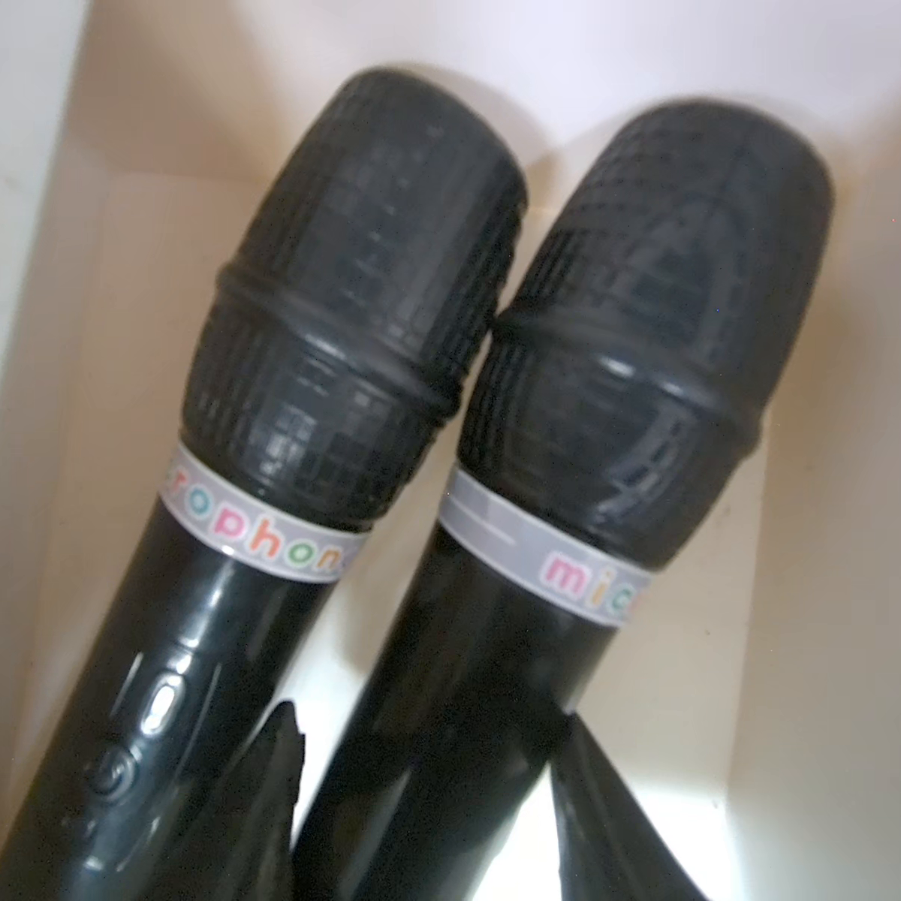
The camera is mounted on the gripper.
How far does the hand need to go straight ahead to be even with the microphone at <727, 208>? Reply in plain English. Counting only the direction the gripper points, the microphone at <727, 208> is ahead of the jaw tips by 2.3 centimetres.
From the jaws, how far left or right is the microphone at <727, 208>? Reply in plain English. Laterally, the microphone at <727, 208> lies away from the gripper tips by 4.6 centimetres right.
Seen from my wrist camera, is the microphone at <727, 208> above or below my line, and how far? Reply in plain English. In the gripper frame, the vertical correction needed to align with the microphone at <727, 208> is 8.4 centimetres up.
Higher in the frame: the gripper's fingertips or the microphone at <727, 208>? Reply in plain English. The microphone at <727, 208> is higher in the frame.
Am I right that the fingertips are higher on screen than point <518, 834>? Yes.
